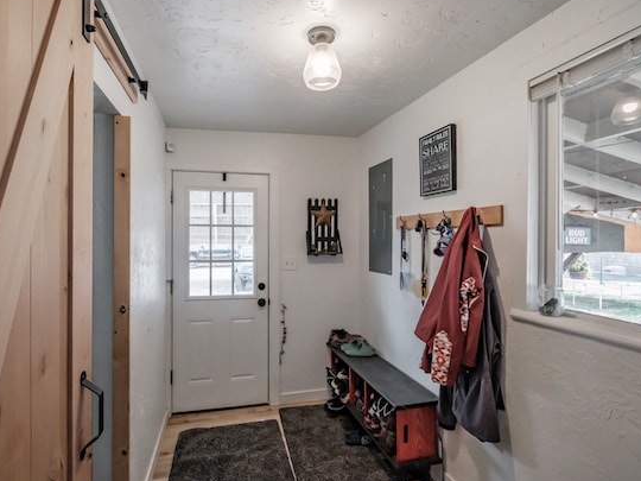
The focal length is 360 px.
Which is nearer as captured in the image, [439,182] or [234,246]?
[439,182]

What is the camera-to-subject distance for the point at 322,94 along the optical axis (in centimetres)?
229

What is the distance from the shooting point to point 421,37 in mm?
1624

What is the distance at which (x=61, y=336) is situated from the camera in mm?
861

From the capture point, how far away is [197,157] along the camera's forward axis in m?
2.98

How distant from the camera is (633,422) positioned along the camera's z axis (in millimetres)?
1203

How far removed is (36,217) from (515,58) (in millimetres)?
1863

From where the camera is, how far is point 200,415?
2958 millimetres

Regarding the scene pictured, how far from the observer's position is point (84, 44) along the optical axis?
3.26 ft

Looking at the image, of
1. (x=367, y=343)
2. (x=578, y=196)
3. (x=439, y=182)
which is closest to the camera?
(x=578, y=196)

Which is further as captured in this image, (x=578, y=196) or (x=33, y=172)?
(x=578, y=196)

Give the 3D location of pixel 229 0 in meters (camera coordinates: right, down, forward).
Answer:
(-0.34, -0.90, 1.35)

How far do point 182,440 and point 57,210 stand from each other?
2.31 metres

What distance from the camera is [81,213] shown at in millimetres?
944

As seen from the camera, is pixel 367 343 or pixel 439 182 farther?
pixel 367 343

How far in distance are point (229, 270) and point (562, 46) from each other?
2579mm

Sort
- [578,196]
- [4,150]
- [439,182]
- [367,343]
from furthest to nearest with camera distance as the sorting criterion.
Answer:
[367,343] > [439,182] > [578,196] > [4,150]

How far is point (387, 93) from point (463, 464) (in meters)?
2.17

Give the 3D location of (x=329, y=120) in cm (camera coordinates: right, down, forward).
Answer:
(7, -93, 281)

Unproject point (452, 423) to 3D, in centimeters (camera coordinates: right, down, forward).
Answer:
(67, 93, 188)

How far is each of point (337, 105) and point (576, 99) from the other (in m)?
1.39

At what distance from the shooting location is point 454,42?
1.67m

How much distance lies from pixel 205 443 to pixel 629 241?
266 centimetres
